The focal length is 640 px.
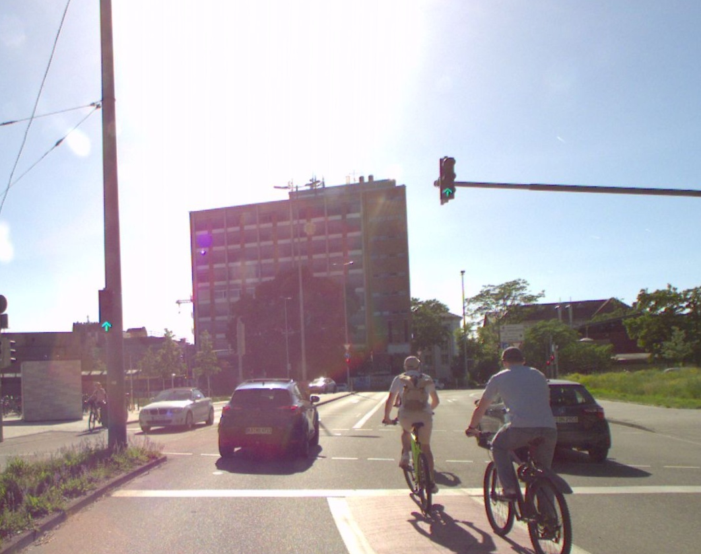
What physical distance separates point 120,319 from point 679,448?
1175cm

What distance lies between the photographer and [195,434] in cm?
1793

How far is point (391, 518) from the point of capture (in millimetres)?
6963

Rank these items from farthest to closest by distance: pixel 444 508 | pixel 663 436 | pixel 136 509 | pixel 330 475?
1. pixel 663 436
2. pixel 330 475
3. pixel 444 508
4. pixel 136 509

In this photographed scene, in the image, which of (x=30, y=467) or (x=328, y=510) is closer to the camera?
(x=328, y=510)

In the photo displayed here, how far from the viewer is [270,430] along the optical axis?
11842mm

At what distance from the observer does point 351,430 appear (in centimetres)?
1923

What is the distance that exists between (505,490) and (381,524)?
142cm

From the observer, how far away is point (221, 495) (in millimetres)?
8154

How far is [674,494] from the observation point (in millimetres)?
9337

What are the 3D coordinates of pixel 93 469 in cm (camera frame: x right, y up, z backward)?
(-376, -273, -854)

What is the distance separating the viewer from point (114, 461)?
9764 millimetres

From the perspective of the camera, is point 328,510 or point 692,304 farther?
point 692,304

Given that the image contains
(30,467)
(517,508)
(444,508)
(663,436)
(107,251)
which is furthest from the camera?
(663,436)

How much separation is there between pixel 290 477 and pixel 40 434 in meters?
13.8

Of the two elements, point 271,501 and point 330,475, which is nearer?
point 271,501

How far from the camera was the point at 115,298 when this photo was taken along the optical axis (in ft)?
37.4

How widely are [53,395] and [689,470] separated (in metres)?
24.2

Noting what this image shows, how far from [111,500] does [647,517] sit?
20.0ft

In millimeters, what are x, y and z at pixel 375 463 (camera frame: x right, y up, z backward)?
(346, -3319, -11877)

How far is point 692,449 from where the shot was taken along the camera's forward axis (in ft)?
49.6

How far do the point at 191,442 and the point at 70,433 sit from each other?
7597mm

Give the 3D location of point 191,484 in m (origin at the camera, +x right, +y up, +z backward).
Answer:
(-2.38, -3.01, -9.03)
